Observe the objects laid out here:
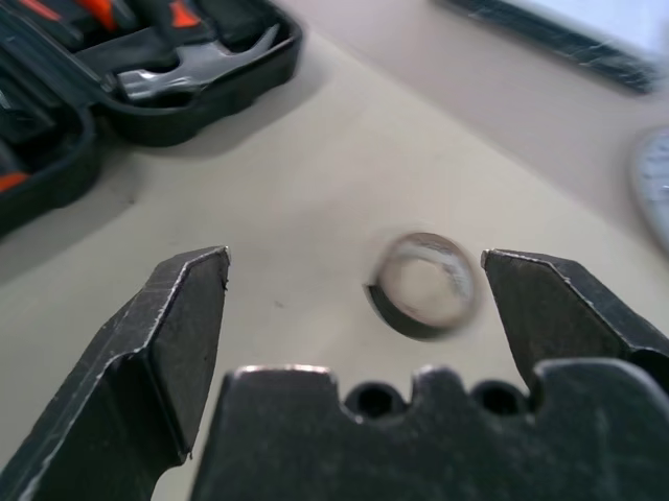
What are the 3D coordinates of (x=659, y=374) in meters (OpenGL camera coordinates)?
(0.048, -0.018, -0.058)

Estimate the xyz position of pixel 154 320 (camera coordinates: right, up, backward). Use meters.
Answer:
(-0.026, -0.012, -0.063)

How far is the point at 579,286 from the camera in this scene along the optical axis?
7.0 cm

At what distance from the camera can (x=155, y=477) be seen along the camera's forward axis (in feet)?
0.21

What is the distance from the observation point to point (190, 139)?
24.9 centimetres

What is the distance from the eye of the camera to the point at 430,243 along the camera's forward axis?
0.23m

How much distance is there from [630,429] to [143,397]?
6.3 cm

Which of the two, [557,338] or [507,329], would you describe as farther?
[507,329]

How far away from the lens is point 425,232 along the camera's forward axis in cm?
23.7

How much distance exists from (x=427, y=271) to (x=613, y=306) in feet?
0.51

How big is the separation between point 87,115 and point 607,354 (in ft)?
0.75

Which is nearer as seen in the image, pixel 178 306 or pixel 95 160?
pixel 178 306

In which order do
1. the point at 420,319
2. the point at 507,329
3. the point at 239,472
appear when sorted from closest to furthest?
the point at 239,472 < the point at 507,329 < the point at 420,319

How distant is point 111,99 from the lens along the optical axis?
21.3 centimetres

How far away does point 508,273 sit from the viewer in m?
0.09

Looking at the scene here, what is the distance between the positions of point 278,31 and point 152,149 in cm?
11.3

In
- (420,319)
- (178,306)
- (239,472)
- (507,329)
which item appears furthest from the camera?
(420,319)

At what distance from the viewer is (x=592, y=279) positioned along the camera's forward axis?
73 millimetres

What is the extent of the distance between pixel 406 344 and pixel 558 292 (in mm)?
129

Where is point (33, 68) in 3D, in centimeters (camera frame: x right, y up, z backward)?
(-14.8, 9.0, -20.9)

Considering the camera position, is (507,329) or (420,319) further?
(420,319)

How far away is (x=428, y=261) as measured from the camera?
225 millimetres

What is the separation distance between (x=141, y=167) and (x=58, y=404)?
199 mm
